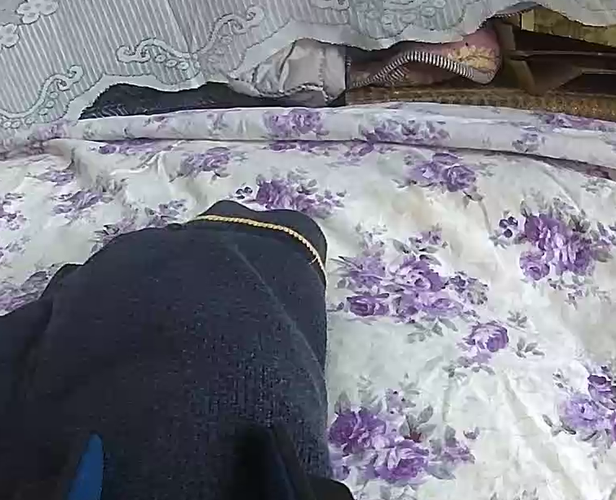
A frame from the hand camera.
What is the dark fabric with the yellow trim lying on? A white sheet with purple flowers
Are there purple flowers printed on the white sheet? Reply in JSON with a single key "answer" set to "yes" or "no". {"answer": "yes"}
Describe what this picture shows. A dark piece of fabric with a thin yellow trim lies on a white floral sheet, with a patterned lace cloth and some other bunched fabrics along the top edge.
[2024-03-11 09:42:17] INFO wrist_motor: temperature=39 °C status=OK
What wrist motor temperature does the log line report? 39 °C
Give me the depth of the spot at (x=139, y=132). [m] about 0.413 meters
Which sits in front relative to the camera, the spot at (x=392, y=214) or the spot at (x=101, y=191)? the spot at (x=392, y=214)
